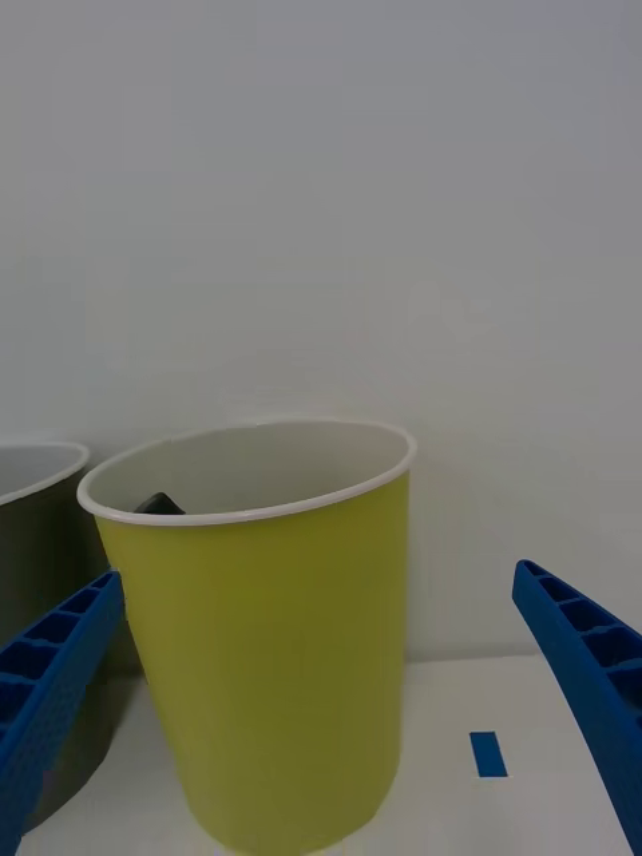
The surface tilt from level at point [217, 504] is 90°.
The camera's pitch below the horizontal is 12°.
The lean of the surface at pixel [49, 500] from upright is 14°.
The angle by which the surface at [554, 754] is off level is 0°.
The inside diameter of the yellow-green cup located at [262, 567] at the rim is 7.3 inches.
